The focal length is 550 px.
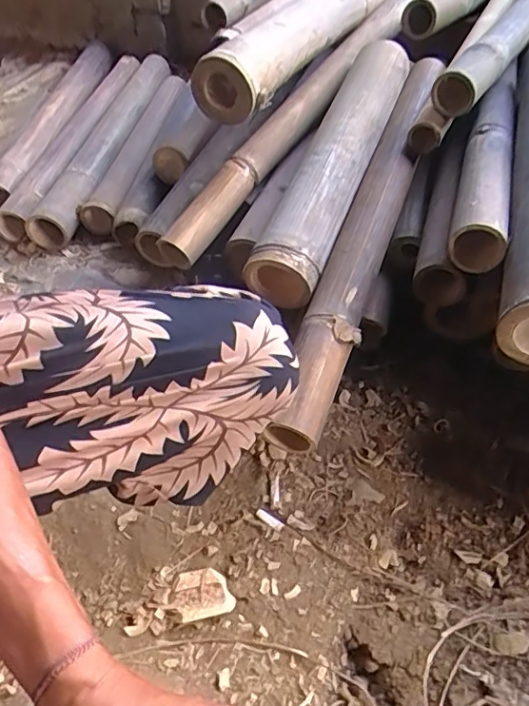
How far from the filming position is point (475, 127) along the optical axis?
68.4 centimetres

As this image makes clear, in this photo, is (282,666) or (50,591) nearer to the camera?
(50,591)

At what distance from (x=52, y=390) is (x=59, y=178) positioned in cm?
61.7

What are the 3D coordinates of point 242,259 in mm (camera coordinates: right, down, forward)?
(-28, -119, 694)

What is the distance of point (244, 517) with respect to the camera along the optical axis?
1.908ft

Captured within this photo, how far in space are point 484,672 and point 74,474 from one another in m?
0.39

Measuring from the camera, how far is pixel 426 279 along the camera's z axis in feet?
1.92

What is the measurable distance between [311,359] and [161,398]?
0.20m

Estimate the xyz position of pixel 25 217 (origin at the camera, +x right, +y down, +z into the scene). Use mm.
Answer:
(-366, -207, 837)

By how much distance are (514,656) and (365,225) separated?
458 mm

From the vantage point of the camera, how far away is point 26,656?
0.898ft

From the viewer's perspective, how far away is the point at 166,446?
39.3 centimetres

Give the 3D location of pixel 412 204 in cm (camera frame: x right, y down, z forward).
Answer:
(19.3, -19.5, 71.6)

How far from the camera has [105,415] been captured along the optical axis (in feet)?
1.24

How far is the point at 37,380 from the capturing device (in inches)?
14.38

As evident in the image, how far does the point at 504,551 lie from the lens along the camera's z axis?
551 mm

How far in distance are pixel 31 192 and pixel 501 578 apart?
830 mm

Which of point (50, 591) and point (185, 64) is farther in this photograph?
point (185, 64)

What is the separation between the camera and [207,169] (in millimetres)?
799

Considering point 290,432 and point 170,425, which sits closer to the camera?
point 170,425

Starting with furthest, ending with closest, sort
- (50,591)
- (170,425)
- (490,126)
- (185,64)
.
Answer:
(185,64)
(490,126)
(170,425)
(50,591)

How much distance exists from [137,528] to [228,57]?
532 millimetres

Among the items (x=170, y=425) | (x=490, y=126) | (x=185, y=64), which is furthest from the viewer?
(x=185, y=64)
